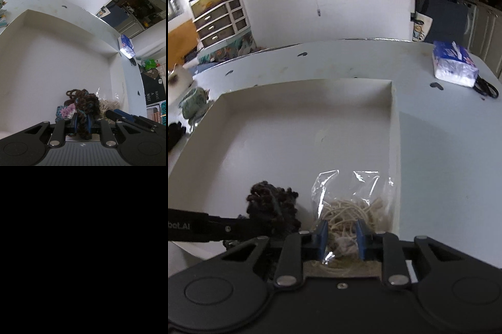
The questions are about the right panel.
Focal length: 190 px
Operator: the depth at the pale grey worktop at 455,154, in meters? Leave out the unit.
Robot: 0.219
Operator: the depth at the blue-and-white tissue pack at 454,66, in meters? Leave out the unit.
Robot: 0.278
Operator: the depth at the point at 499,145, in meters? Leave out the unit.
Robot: 0.216
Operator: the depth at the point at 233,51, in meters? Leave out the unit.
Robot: 0.983
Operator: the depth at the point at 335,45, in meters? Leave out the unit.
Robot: 0.463
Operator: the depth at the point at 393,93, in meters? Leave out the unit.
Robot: 0.234
